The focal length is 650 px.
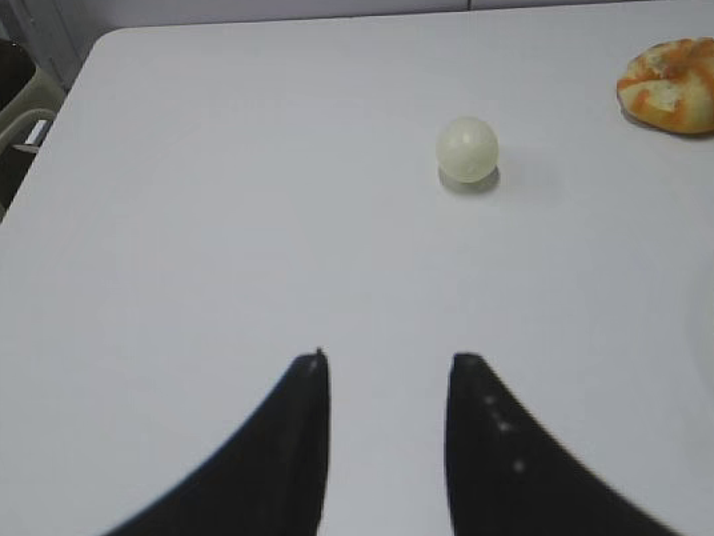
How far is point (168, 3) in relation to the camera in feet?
2.118

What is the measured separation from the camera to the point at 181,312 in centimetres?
42.1

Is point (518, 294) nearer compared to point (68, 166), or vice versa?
point (518, 294)

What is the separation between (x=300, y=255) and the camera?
44.3 cm

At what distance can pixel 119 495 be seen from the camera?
13.84 inches

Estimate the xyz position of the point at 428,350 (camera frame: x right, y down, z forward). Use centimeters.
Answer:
(4.2, 4.8, 38.5)

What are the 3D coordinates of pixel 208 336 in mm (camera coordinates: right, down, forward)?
(-91, 42, 407)

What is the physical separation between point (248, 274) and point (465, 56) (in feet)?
0.976

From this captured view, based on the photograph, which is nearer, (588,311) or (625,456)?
(625,456)

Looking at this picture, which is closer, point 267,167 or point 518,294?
point 518,294

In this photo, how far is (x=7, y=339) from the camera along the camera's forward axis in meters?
0.421

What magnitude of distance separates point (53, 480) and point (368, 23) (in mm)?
482

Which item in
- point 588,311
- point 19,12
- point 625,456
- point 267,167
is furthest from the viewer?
point 19,12

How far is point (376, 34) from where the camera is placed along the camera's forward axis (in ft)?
2.042

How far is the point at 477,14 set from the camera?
0.633 m

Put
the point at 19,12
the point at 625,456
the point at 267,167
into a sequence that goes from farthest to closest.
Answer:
the point at 19,12, the point at 267,167, the point at 625,456

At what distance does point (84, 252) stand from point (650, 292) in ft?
1.227

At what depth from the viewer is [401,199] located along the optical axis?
469mm

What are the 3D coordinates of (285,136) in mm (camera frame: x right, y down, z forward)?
(-58, -107, 528)

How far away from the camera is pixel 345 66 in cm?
59.0

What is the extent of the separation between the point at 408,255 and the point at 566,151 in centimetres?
15.7

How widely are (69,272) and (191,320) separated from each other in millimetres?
101

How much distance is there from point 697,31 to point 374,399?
1.531 ft
